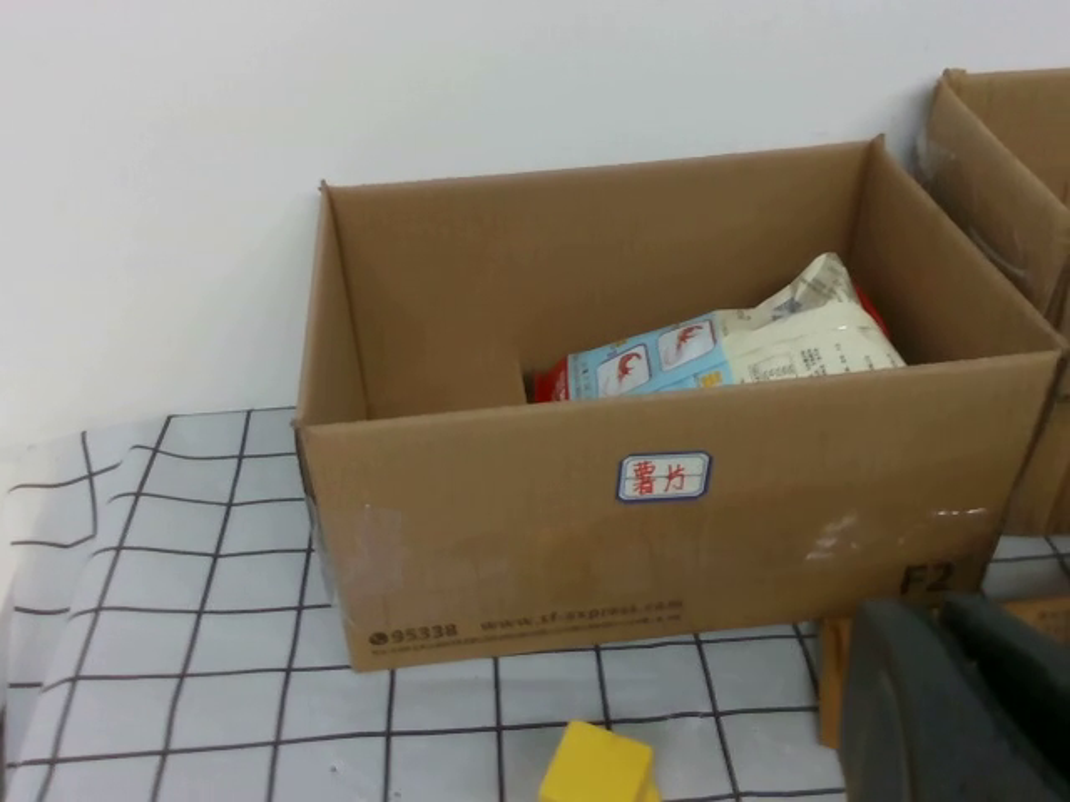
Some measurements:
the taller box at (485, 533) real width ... 30.1 cm
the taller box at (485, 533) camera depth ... 41.8 cm
